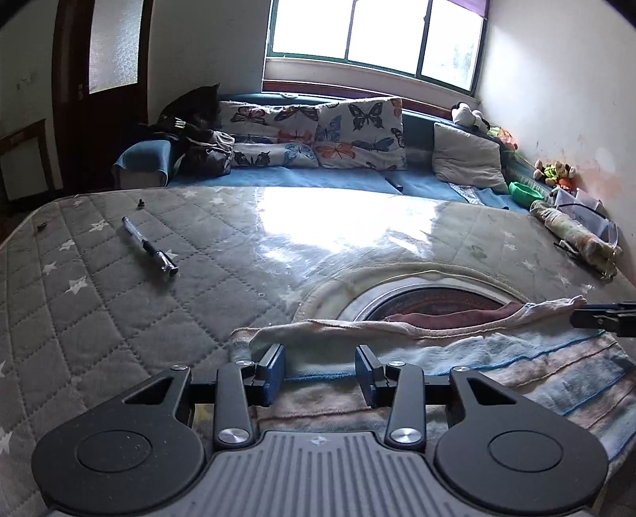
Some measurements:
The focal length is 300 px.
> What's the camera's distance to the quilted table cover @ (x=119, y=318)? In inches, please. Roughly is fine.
About 8 inches.
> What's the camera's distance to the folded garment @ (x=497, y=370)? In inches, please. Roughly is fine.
About 8 inches.
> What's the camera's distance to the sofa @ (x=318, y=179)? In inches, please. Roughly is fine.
About 55 inches.
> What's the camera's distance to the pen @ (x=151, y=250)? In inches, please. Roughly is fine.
About 10 inches.
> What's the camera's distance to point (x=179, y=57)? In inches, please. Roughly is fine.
About 52 inches.
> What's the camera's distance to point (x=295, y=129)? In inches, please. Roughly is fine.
About 61 inches.
